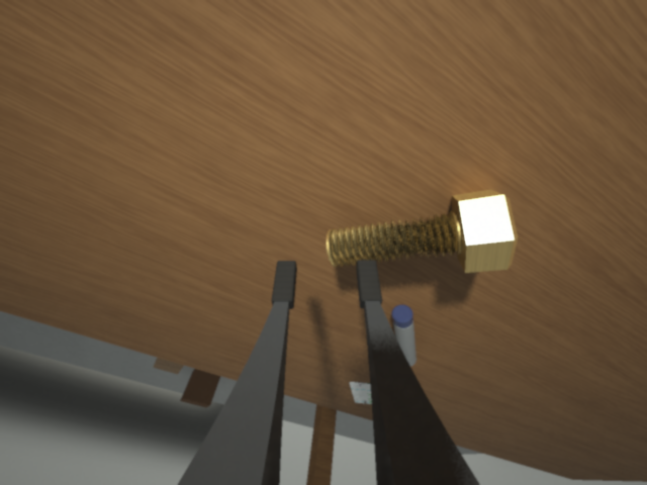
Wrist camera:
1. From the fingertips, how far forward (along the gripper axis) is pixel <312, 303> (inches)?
1.3 inches or so.
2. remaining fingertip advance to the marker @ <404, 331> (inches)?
0.4 inches more.
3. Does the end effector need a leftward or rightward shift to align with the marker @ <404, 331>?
For the marker @ <404, 331>, it's right.
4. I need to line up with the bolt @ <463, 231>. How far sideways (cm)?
Should be 5.4 centimetres right.
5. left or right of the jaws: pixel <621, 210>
Right, that's it.
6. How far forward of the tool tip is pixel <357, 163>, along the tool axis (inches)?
About 1.2 inches, forward only.
